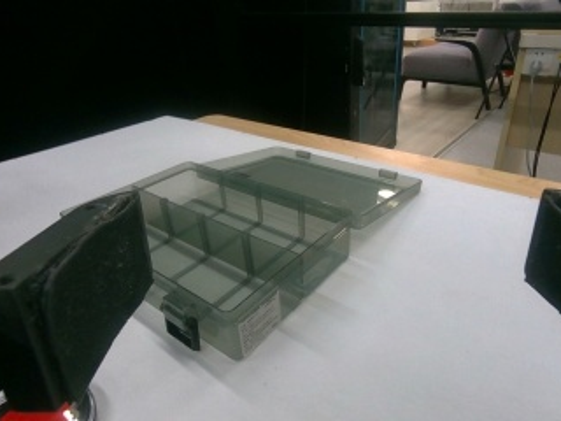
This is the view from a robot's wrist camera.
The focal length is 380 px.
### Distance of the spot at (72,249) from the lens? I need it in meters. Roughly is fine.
0.06 meters.

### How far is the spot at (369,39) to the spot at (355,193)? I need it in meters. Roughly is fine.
1.41 meters.

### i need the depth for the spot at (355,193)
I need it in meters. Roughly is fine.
0.39 meters.

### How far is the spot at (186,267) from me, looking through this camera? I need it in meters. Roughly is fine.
0.31 meters.

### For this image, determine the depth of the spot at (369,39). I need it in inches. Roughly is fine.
62 inches.

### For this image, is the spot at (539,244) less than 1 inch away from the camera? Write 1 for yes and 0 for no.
0

